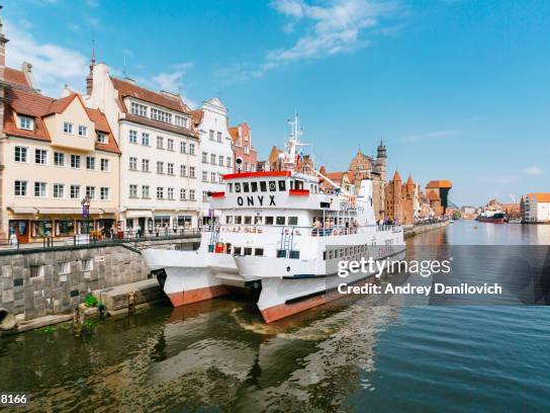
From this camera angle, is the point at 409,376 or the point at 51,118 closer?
the point at 409,376

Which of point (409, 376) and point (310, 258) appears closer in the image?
point (409, 376)

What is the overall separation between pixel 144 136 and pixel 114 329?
22711mm

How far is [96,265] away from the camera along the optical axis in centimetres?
2392

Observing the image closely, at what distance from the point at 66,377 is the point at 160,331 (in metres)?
5.76

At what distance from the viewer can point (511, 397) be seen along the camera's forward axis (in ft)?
42.3

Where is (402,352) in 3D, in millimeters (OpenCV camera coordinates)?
(5987, 6845, 16666)

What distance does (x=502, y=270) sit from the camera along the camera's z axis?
125ft

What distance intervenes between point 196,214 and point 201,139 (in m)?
9.14

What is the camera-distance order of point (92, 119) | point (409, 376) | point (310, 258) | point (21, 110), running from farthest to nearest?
point (92, 119)
point (21, 110)
point (310, 258)
point (409, 376)

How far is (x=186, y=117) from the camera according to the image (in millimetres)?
41853

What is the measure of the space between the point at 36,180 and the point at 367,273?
28.0 metres

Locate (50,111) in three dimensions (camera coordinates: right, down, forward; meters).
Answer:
(-18.79, -7.89, 29.29)

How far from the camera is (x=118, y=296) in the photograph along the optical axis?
21.8 meters

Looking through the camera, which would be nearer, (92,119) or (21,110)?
(21,110)

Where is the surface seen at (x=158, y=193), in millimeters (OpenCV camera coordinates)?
(-12544, -1354, 37822)

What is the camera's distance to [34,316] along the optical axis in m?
19.4

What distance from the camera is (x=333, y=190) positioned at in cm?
2885

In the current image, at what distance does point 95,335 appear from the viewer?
18.0 m

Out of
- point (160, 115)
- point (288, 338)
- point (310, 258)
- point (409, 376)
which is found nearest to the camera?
point (409, 376)

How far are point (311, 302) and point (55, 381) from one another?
1438 centimetres

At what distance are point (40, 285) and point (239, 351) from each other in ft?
40.7

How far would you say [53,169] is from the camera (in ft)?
93.3
